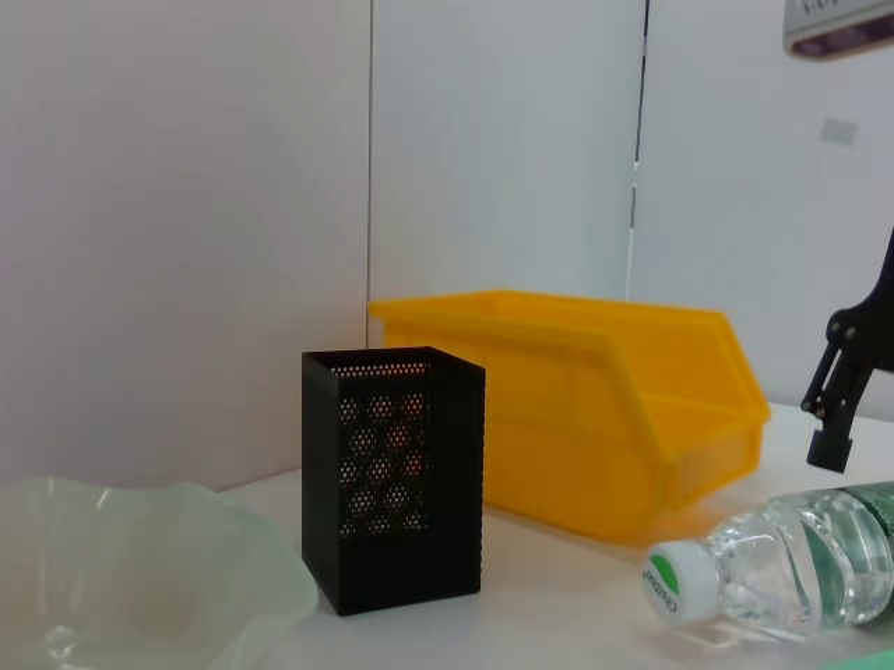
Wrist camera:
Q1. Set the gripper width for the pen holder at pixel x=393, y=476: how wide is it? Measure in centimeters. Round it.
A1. 9 cm

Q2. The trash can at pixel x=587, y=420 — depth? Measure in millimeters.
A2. 451 mm

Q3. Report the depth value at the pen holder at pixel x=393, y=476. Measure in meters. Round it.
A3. 0.38 m

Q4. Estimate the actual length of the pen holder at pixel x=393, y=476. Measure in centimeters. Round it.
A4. 13 cm

